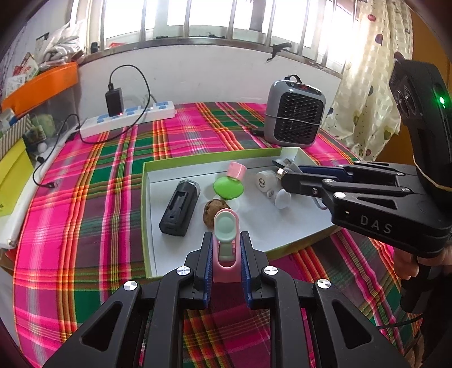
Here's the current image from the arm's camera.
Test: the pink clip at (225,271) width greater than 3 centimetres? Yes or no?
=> No.
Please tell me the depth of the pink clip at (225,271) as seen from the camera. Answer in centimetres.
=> 9.5 centimetres.
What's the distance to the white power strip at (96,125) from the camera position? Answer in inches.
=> 12.1 inches.
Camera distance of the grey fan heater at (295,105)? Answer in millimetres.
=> 264 millimetres.
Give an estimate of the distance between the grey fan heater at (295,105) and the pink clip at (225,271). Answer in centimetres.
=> 29.1 centimetres.
